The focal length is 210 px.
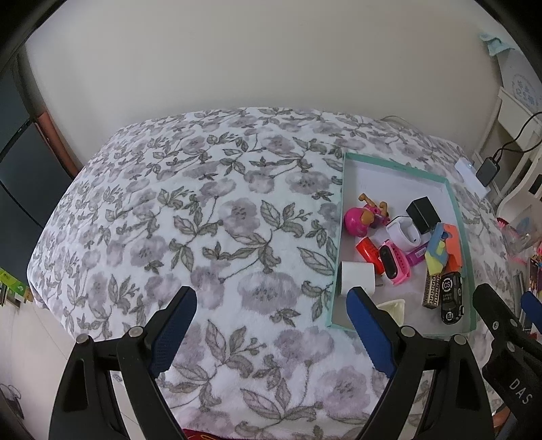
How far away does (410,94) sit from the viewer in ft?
1.256

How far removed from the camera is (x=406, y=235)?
0.883 feet

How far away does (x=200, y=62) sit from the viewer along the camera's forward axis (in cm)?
44.3

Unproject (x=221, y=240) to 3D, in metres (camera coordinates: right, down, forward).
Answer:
(-0.071, 0.011, 0.302)

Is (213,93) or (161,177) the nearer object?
(161,177)

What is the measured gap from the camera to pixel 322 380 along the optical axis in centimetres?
19.0

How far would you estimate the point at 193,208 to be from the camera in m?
0.340

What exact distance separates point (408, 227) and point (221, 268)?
283 millimetres

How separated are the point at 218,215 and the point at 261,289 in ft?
0.457

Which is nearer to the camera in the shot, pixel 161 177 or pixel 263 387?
pixel 263 387

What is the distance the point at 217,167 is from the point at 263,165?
0.297 ft

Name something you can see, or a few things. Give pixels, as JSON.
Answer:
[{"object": "teal tray", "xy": [457, 217]}]

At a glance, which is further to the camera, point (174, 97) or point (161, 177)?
point (174, 97)

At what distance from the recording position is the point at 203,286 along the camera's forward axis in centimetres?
26.6

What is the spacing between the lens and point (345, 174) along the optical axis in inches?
13.70

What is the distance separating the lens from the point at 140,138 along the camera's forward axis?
53.2 centimetres

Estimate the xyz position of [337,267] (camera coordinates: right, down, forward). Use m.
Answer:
(0.079, 0.042, 0.235)

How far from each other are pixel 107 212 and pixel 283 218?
0.391m
